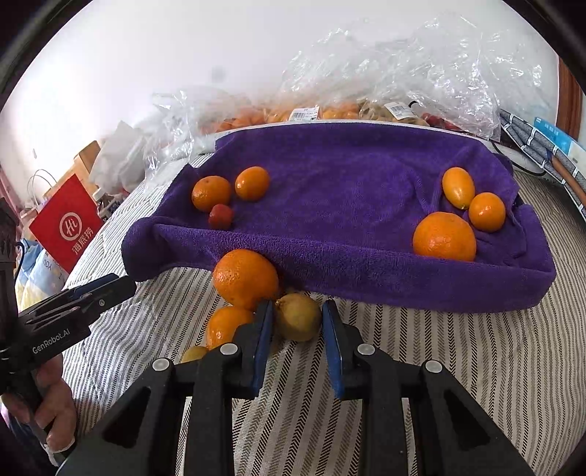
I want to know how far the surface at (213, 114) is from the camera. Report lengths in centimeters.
approximately 33.0 centimeters

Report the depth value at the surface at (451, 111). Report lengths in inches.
approximately 8.4 inches

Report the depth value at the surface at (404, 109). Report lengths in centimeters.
approximately 26.6 centimeters

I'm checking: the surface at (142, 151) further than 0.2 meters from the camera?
yes

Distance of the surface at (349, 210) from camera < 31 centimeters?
yes

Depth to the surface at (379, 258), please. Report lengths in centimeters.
approximately 10.7 centimeters

